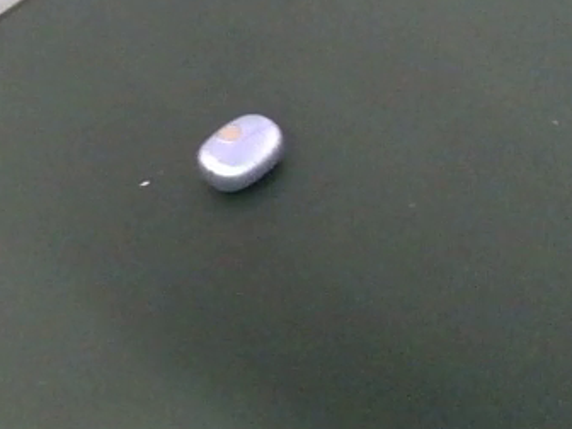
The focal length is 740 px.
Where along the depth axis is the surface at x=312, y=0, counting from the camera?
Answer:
Looks like 63.0 centimeters.
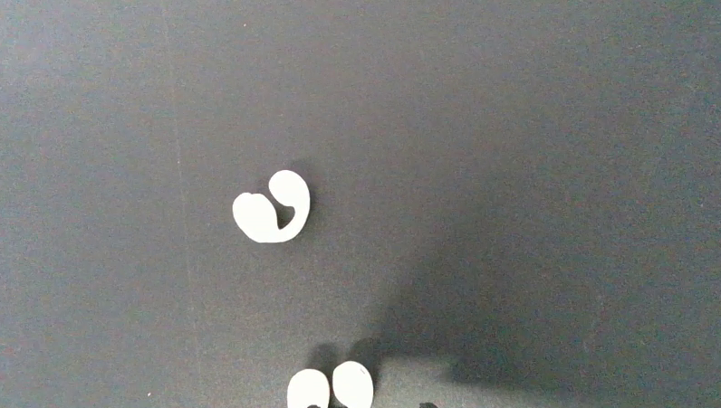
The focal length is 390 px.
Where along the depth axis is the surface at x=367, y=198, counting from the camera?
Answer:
Looks like 14.2 centimeters.
